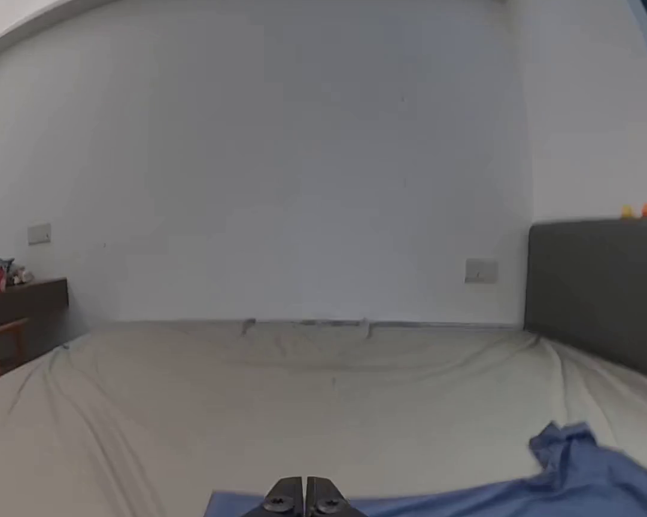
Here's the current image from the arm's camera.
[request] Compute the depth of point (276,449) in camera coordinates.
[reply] About 18.5 in from the camera.
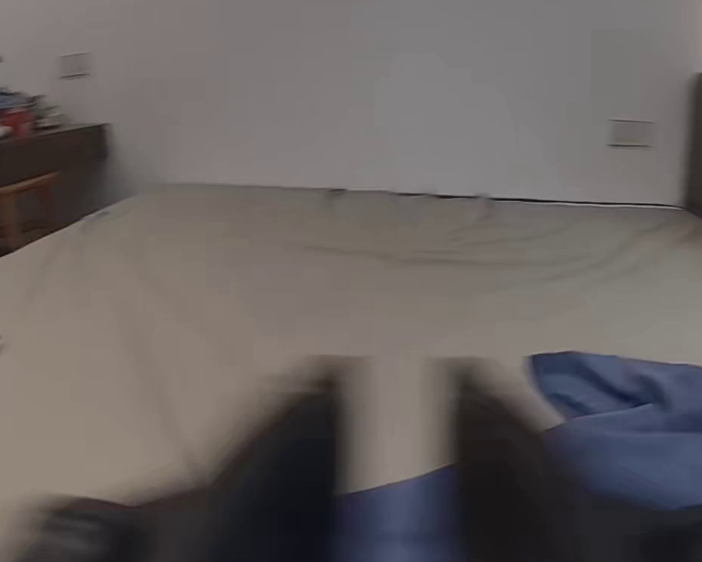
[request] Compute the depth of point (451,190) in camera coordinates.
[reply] About 54.8 in from the camera.
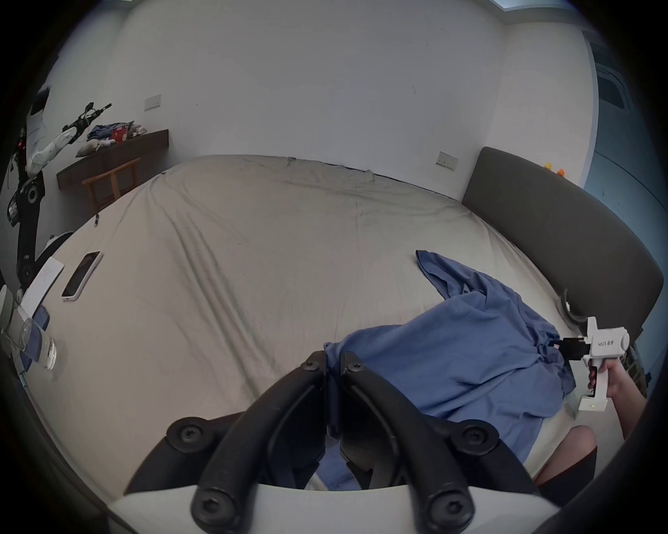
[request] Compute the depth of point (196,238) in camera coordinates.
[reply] About 14.0 in from the camera.
